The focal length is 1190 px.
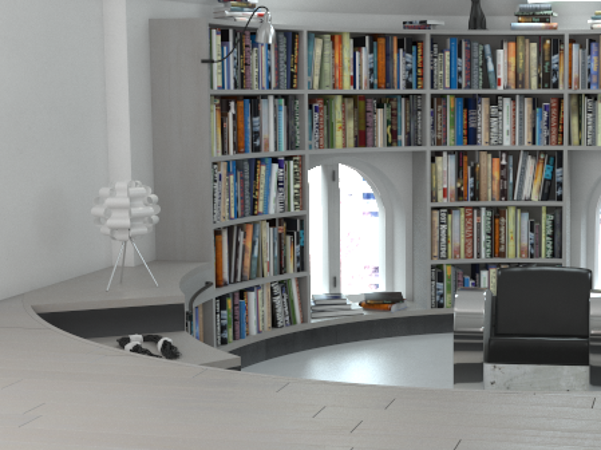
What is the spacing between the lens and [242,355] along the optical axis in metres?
7.20

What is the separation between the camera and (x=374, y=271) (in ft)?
91.9

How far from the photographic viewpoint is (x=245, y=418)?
3543mm

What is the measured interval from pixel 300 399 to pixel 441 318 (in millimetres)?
4430

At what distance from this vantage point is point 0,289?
5.70 m

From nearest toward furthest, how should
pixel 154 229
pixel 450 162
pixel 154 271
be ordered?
pixel 154 271, pixel 154 229, pixel 450 162

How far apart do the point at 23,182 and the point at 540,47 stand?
368 centimetres

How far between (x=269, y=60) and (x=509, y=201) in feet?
6.29

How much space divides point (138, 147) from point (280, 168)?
1.04m

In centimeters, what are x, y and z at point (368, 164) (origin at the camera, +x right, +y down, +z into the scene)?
(47, -42, 823)

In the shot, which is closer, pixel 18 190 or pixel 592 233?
pixel 18 190

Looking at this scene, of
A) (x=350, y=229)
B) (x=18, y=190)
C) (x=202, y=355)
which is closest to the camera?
(x=202, y=355)

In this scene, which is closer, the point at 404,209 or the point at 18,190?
the point at 18,190

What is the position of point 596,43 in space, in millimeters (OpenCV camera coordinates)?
(1960, -1208, 7726)

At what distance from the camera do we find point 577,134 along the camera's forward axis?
25.9 ft

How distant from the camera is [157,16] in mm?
6889

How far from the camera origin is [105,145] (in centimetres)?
662

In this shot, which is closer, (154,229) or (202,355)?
(202,355)

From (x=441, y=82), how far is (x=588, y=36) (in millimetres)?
1094

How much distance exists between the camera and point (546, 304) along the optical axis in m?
6.15

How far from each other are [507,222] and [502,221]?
0.05 meters

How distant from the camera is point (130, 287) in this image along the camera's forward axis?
599 cm

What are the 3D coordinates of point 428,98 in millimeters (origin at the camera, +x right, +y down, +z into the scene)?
(856, -845, 7882)
